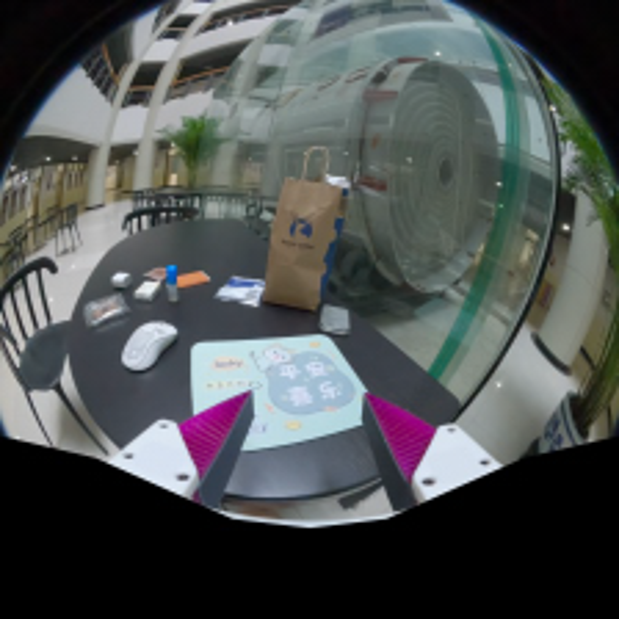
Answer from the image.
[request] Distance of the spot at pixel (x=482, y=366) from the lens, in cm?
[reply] Maybe 35.0 cm.
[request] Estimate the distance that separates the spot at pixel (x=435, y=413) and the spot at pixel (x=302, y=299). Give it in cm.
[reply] About 36.6 cm.
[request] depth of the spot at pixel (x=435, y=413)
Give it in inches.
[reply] It's roughly 13.4 in from the lens.
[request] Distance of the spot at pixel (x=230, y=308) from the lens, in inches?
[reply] It's about 20.3 in away.
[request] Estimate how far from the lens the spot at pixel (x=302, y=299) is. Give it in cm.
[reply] Roughly 54.9 cm.
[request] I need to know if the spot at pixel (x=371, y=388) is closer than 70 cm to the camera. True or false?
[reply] True
